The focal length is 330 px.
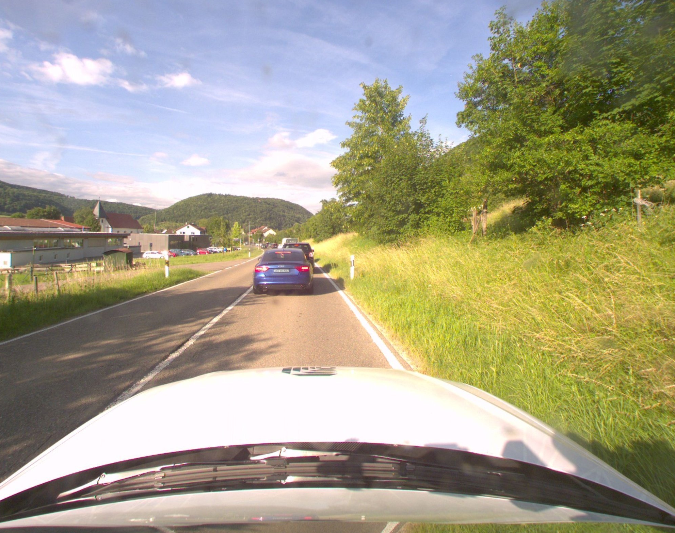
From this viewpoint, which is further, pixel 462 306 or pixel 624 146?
pixel 624 146

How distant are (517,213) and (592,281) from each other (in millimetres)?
5713

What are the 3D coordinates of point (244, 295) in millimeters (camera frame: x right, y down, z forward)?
(-2809, 845, 9635)

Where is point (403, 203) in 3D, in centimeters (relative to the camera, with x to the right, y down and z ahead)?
(393, -387, 2071)

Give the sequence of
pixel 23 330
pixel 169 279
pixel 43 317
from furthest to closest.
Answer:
pixel 169 279 > pixel 43 317 > pixel 23 330

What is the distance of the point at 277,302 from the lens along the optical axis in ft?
28.1

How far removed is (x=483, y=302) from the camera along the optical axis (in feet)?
20.9

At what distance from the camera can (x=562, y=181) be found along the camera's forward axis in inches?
368

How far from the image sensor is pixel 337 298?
9.15 m

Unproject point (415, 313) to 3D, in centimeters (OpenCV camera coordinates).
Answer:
(138, 83, 628)

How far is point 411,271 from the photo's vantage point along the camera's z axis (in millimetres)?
10097

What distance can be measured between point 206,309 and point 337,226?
53.7 metres

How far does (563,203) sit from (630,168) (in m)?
1.37

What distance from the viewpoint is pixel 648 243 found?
19.4 ft

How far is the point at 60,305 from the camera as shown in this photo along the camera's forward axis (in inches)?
263

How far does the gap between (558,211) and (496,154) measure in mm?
2106

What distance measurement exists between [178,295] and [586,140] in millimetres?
11805

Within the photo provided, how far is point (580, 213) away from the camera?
28.4 ft

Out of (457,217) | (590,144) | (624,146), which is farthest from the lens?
(457,217)

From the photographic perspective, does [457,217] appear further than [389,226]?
No

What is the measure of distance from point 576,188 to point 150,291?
12.6m

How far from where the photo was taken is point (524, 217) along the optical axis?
10.9m

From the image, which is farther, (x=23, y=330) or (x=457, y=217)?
(x=457, y=217)
